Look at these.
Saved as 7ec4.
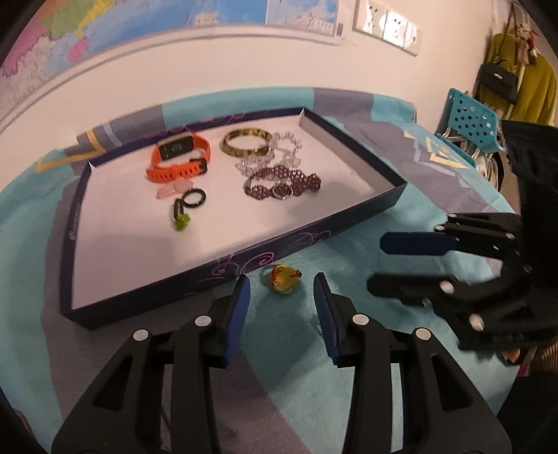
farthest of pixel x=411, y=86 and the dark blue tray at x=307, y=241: pixel x=411, y=86
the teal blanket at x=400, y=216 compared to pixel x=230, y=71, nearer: the teal blanket at x=400, y=216
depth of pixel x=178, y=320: 0.11 m
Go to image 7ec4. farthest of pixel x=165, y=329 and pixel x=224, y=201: pixel x=224, y=201
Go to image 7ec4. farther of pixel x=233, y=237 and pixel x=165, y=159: pixel x=165, y=159
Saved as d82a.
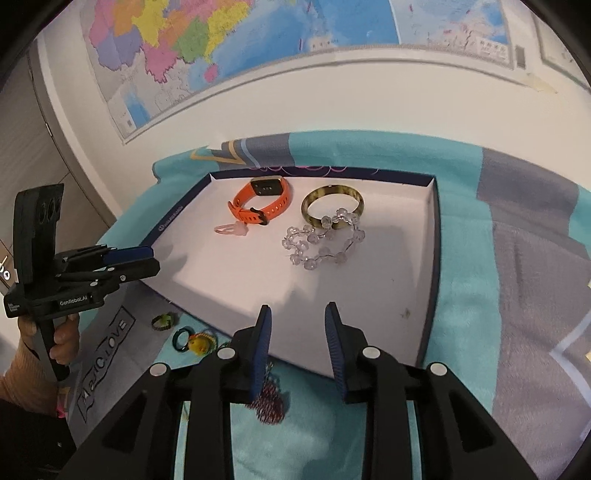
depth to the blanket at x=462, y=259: 0.15 m
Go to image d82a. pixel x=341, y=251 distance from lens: 0.18 m
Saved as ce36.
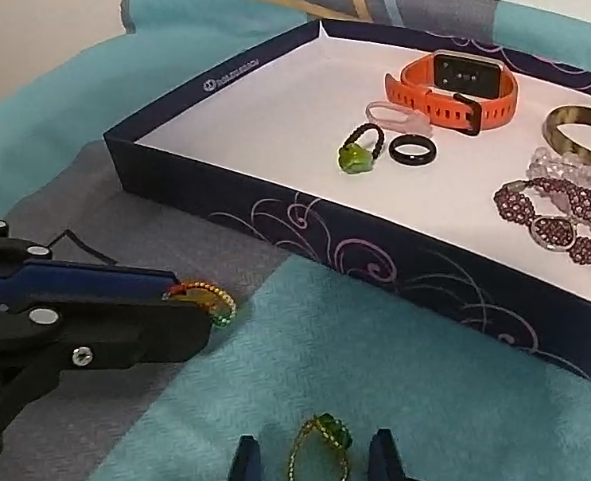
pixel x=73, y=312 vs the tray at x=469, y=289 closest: pixel x=73, y=312
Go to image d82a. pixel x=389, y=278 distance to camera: 0.16 m
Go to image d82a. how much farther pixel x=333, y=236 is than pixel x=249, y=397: 0.13 m
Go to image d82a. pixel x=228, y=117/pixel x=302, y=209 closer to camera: pixel x=302, y=209
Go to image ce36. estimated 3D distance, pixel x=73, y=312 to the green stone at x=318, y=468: 0.08 m
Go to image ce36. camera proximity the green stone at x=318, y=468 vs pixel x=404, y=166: the green stone at x=318, y=468
